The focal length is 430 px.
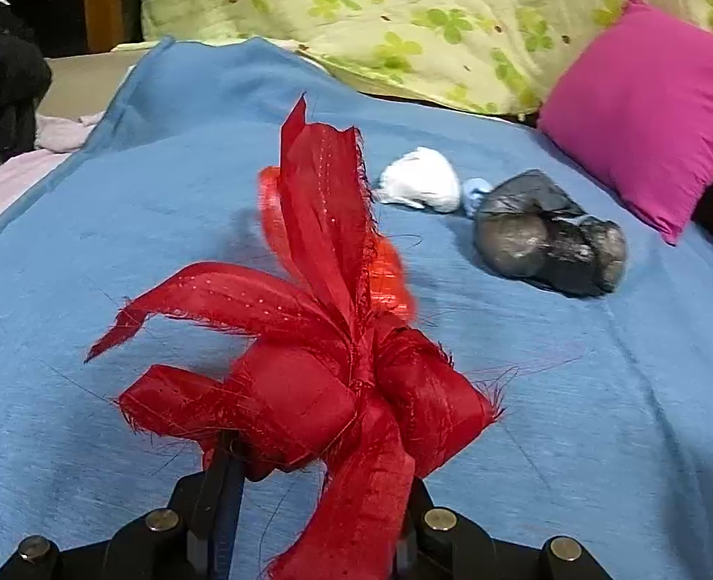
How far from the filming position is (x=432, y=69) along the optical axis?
765 millimetres

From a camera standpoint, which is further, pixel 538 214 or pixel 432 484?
pixel 538 214

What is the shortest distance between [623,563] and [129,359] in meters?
0.285

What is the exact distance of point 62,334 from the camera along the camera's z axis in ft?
0.686

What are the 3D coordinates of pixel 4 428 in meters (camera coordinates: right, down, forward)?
(-0.181, 0.069, 0.156)

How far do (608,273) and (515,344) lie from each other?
0.102m

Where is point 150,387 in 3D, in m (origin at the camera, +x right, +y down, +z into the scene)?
(-0.056, 0.026, 0.105)

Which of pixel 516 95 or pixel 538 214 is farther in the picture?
pixel 516 95

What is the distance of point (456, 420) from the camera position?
0.104 m

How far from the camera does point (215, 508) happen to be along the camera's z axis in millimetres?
73

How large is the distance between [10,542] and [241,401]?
150 mm

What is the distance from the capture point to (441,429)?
10.1 centimetres

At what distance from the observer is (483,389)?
0.225 m

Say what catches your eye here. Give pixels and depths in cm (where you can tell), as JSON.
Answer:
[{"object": "knotted red fabric scrap", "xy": [315, 383], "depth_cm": 10.1}, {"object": "blue sheet", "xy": [607, 444], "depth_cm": 20.4}, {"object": "grey plastic bag", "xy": [547, 236], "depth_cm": 28.0}, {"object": "magenta pillow", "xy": [663, 116]}, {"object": "white wad", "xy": [420, 179], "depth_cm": 34.4}]

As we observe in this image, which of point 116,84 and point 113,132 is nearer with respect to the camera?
point 113,132

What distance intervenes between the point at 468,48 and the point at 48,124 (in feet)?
2.643

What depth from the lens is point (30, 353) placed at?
7.63 inches

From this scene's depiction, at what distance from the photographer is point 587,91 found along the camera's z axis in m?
0.543
